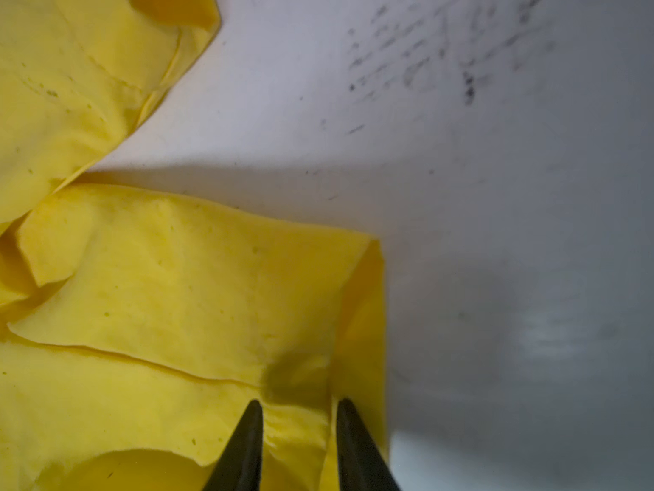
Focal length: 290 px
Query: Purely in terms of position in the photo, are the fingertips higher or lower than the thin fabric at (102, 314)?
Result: Lower.
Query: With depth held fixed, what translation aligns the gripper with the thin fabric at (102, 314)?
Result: 0.081 m left, then 0.012 m up.
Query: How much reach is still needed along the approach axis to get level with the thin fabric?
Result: 0.034 m.
